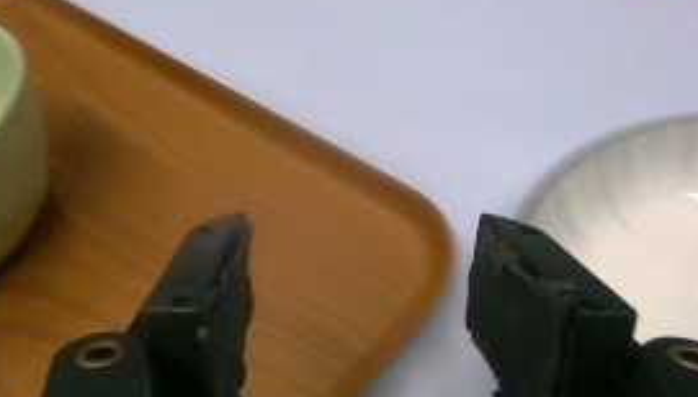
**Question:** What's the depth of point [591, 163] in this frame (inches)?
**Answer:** 8.0in

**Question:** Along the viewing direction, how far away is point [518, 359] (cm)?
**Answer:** 8.4cm

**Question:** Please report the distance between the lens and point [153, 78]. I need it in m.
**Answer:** 0.290m

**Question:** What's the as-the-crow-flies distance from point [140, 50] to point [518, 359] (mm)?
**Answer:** 274mm

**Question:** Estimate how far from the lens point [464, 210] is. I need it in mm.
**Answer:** 227mm

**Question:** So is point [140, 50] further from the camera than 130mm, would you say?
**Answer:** yes

